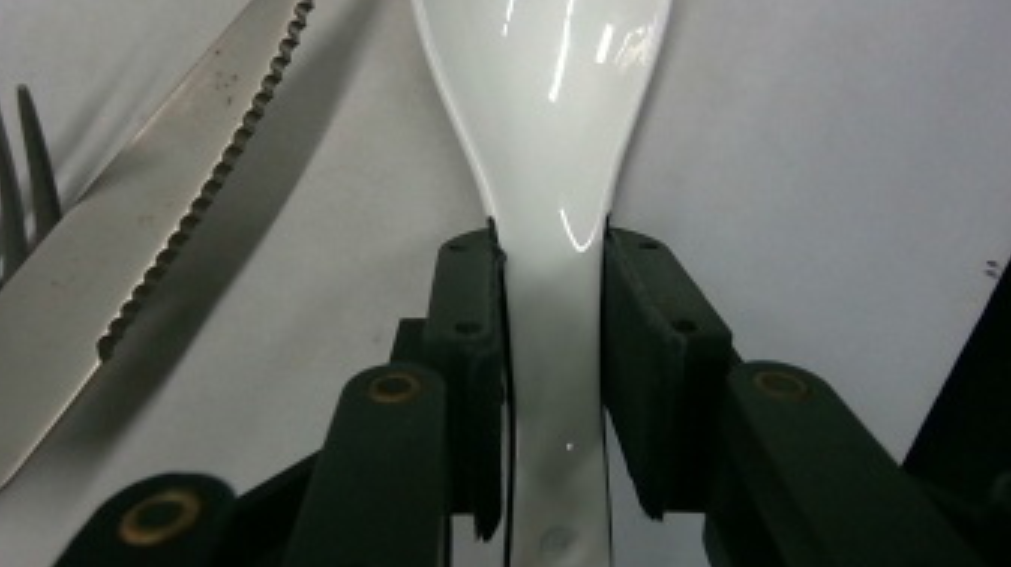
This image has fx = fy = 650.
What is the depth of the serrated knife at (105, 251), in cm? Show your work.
Physical size ~ 1.7 cm
Opposite edges: (64, 216), (150, 290)
Apparent size = sqrt((150 - 64)**2 + (290 - 216)**2) = 113 px
Distance from the camera = focal length * physical size / apparent size = 650 * 1.7 / 113 = 9.8 cm
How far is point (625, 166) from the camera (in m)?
0.112
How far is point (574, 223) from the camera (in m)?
0.089
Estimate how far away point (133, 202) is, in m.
0.096
